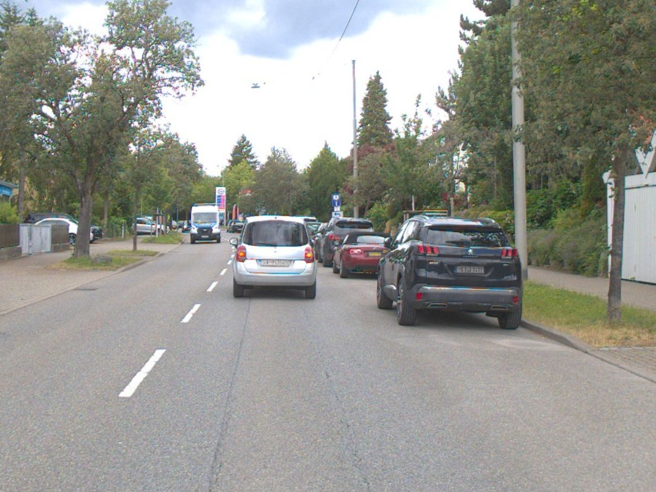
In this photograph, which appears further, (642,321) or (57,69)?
(57,69)

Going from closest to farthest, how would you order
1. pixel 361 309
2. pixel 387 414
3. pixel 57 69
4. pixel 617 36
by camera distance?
1. pixel 387 414
2. pixel 617 36
3. pixel 361 309
4. pixel 57 69

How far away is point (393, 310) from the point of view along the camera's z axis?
55.4 feet

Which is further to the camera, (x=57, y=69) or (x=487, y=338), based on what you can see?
(x=57, y=69)

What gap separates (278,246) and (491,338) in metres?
5.87

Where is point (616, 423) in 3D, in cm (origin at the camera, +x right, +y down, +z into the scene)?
(230, 135, 775)

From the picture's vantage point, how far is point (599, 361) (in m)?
11.3

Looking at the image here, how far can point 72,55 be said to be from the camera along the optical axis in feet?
100

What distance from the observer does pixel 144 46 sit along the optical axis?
3083 centimetres

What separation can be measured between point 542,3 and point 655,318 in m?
4.97

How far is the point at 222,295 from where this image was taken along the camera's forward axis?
64.1 feet

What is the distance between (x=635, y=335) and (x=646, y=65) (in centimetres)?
415

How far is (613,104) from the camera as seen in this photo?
13.5m

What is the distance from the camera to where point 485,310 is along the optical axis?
1461 centimetres

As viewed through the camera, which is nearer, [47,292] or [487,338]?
[487,338]

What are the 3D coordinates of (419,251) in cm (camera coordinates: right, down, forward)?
(136, 8, 1433)

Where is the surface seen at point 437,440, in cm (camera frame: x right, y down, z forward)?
(79, 133, 696)

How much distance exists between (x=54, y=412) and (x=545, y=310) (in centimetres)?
1046

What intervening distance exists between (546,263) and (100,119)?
1431 cm

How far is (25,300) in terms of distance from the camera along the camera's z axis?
18.7 metres

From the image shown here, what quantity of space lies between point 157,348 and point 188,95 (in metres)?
20.2

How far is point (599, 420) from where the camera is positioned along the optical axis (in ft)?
25.4

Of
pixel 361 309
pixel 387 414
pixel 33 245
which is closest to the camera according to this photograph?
pixel 387 414
